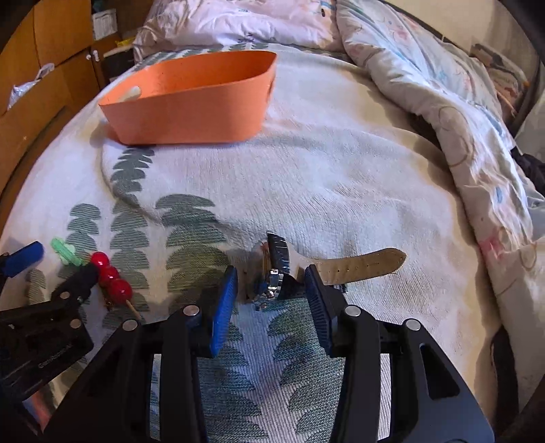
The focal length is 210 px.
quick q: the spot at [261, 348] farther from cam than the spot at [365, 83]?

nope

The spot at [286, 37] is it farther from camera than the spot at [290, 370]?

yep

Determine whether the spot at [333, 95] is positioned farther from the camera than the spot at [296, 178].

yep

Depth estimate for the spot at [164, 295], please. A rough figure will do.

~12 centimeters

